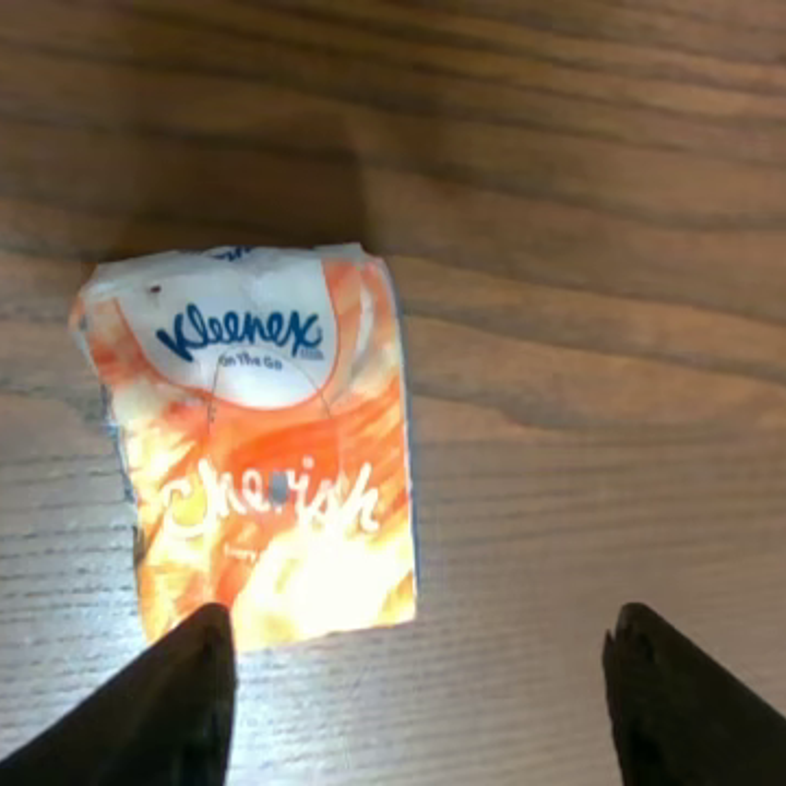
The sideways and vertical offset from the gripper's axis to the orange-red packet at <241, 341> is 3 centimeters to the left and 3 centimeters up.
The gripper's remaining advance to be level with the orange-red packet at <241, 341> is 4 centimeters.
